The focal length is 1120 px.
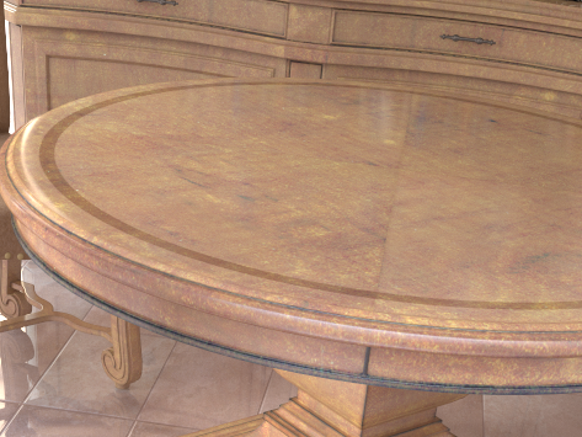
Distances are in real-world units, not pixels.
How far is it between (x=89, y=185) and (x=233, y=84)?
2.85 ft

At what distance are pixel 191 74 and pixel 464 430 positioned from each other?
4.78 ft

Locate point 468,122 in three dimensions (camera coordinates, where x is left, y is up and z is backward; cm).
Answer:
(-40, 20, -270)

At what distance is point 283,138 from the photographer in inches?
95.3

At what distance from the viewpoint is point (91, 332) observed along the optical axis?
2935mm

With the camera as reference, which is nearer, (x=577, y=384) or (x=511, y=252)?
(x=577, y=384)

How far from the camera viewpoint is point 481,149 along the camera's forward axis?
249cm

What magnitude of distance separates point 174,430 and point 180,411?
0.32ft

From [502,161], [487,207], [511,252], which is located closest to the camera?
[511,252]

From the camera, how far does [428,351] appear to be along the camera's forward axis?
1.59 metres

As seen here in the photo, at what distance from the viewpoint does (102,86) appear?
3.73 meters

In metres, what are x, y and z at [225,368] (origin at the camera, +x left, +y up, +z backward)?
(0.18, -0.40, -3.08)

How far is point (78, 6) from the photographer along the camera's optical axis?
364cm

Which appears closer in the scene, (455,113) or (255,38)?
(455,113)

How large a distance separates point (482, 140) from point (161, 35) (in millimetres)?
1385

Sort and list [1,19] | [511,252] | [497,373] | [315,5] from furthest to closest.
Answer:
[315,5]
[1,19]
[511,252]
[497,373]

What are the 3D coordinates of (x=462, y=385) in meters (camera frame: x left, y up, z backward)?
(-0.25, -0.23, -1.63)

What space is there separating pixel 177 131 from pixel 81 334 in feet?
3.32

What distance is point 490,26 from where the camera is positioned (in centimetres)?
352

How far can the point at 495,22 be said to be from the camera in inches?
138

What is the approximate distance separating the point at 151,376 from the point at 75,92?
1.09m

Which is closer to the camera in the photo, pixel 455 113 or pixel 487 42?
pixel 455 113

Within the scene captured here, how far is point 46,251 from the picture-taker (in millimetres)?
1930
